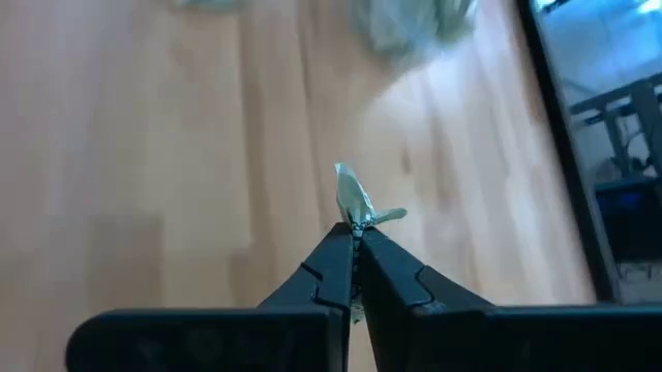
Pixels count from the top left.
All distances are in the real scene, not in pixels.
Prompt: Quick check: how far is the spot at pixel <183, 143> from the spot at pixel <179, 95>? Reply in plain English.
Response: The actual distance between the spot at pixel <183, 143> and the spot at pixel <179, 95> is close to 2.6 cm.

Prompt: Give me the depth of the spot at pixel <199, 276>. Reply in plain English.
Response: The distance from the camera to the spot at pixel <199, 276> is 15.9 cm.

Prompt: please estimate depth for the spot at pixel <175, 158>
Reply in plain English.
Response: The spot at pixel <175, 158> lies at roughly 16.6 cm from the camera.

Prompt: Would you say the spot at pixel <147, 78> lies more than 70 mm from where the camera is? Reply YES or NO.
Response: YES

